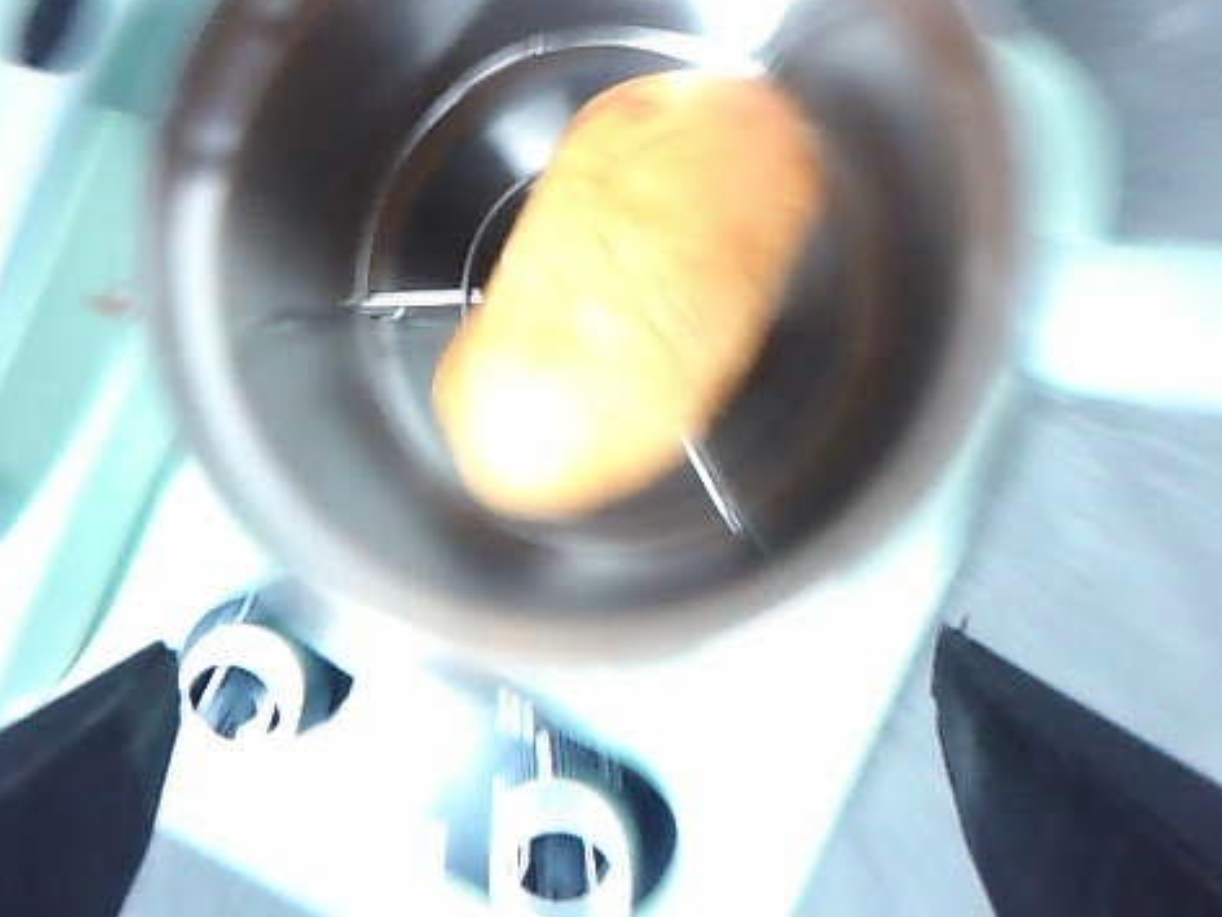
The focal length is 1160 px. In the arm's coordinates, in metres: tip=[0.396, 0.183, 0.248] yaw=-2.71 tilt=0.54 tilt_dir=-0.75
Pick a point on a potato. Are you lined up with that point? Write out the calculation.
Potato: pixel (620, 327)
Going straight down, the gripper lands at: (661, 624)
Error right in the image: about -0.006 m
Error up in the image: about 0.051 m
Image right, in the arm's axes = (cos(yaw), sin(yaw)) = (cos(-2.71), sin(-2.71)) = (-0.908, -0.418)
Image up, in the arm's axes = (-sin(yaw), cos(yaw)) = (0.418, -0.908)
Move = error right * image right + error up * image up = -0.006 * (-0.908, -0.418) + 0.051 * (0.418, -0.908) = (0.027, -0.044) m
Target = tip + move = (0.396, 0.183) + (0.027, -0.044) = (0.423, 0.139) m
Distance to move = sqrt(0.027^2 + (-0.044)^2) = 0.052 m
Lined up (within 0.02 m)? 0.052 >= 0.02, so no
